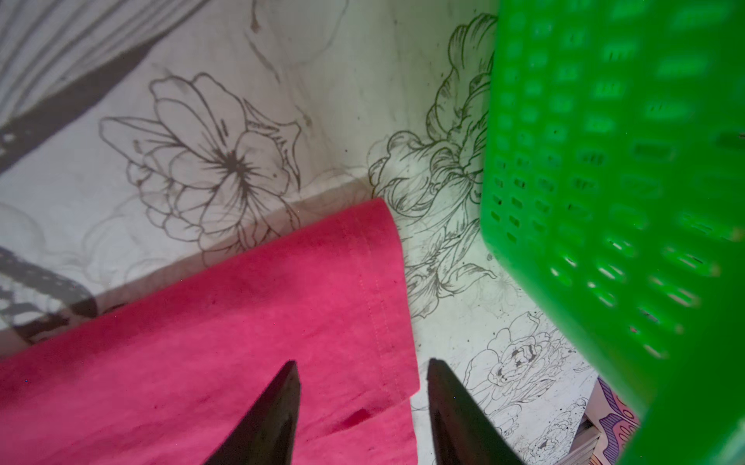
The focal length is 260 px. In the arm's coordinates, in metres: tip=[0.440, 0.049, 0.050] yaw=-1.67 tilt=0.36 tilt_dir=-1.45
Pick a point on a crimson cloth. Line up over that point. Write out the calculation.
Crimson cloth: pixel (141, 388)
Going straight down, the gripper lands at: (345, 318)
Gap right in the image ≈ -0.081 m
Gap up in the image ≈ -0.007 m
Image right, in the arm's axes = (cos(yaw), sin(yaw)) = (cos(-1.67), sin(-1.67)) = (-0.099, -0.995)
Image up, in the arm's axes = (-sin(yaw), cos(yaw)) = (0.995, -0.099)
Move = gap right × image right + gap up × image up = -0.081 × (-0.099, -0.995) + (-0.007) × (0.995, -0.099) = (0.001, 0.081) m
Goal = tip + move = (0.440, 0.049) + (0.001, 0.081) = (0.441, 0.130) m
Length of the move = √(0.001² + 0.081²) = 0.081 m
Lined up already (within 0.02 m)? 0.081 ≥ 0.02, so no
